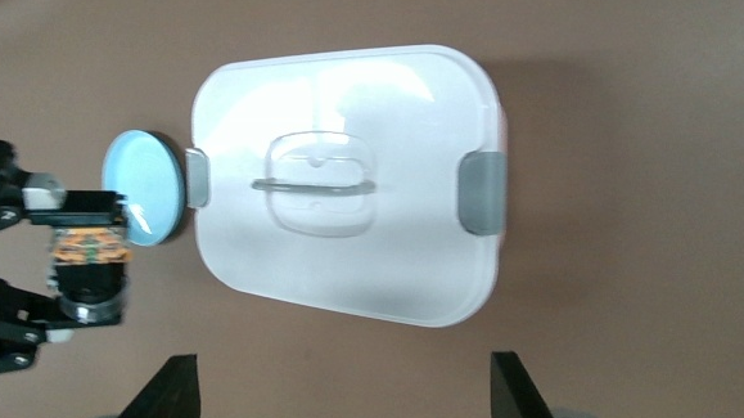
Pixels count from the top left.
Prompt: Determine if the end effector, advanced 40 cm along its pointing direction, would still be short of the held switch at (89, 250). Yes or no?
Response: No.

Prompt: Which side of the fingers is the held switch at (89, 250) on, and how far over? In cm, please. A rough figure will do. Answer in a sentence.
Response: Measured sideways from the fingers, the position of the held switch at (89, 250) is 21 cm left.

